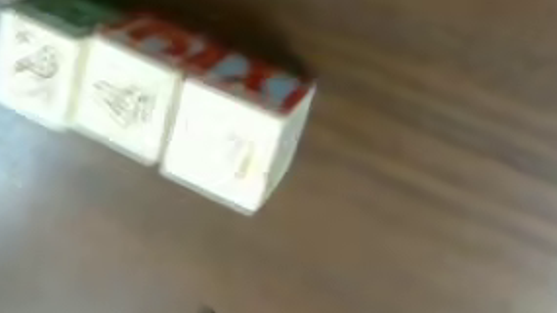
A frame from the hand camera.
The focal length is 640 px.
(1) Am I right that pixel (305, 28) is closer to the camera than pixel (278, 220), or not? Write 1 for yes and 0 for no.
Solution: 1
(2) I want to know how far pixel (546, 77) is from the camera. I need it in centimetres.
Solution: 16.3 cm
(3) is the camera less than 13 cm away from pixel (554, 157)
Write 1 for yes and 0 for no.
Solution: 0
